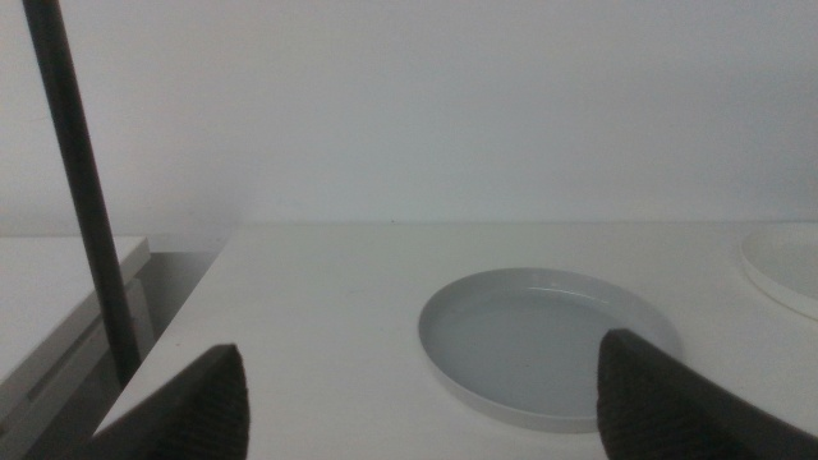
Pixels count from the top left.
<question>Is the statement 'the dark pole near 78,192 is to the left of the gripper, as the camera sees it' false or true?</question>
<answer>true</answer>
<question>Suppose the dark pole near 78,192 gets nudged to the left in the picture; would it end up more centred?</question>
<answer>no</answer>
